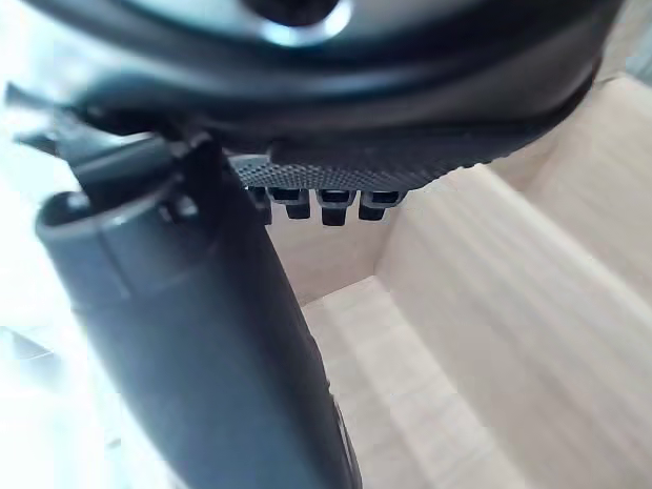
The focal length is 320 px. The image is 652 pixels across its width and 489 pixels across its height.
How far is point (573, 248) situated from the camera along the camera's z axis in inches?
8.95

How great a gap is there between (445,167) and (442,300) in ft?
1.154

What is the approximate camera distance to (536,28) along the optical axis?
43 millimetres

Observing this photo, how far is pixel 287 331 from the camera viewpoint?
64 millimetres

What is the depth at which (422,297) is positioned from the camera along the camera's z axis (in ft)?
1.387

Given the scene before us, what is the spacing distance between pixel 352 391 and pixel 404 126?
0.419 meters

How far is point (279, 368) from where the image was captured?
0.200 ft

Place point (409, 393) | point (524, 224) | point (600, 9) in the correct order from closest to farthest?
1. point (600, 9)
2. point (524, 224)
3. point (409, 393)

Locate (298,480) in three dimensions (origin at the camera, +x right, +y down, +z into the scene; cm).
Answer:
(-0.6, 5.0, 6.7)

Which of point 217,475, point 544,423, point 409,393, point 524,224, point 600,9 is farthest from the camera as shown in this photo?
point 409,393

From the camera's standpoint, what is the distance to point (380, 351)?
0.447 meters

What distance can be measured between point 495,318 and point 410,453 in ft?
0.658

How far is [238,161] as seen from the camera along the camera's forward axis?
0.064 m

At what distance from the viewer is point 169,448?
0.199 ft

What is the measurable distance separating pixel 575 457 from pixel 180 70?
43.9 cm

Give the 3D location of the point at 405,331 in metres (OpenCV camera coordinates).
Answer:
(0.116, 0.127, 0.464)

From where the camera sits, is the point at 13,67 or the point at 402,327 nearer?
the point at 13,67

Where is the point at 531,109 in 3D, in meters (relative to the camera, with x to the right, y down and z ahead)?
(0.036, -0.023, 0.055)

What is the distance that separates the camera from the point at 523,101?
0.172 ft

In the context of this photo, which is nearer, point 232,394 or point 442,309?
point 232,394

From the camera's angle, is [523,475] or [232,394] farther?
[523,475]

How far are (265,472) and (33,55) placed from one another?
0.263ft

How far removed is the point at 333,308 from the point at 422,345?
0.137 meters
